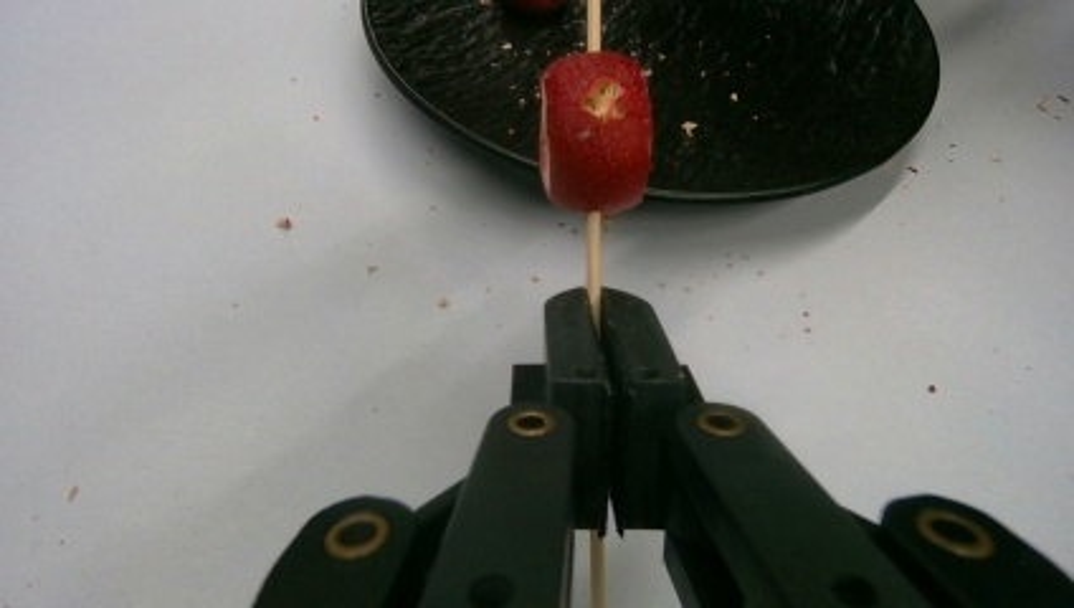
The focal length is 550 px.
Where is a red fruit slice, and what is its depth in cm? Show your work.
Position in the image: (593, 92)
Edge pixels: (596, 54), (596, 209)
Size in the image = 209 − 54 = 155 px
True size ≈ 2.3 cm
Depth = focal length × true size / size in the image = 550 × 2.3 / 155 = 8.2 cm
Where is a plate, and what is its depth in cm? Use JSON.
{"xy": [796, 82], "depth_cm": 19.8}
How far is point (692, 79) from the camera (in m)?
0.199
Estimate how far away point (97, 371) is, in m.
0.138
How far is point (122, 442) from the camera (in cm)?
12.9
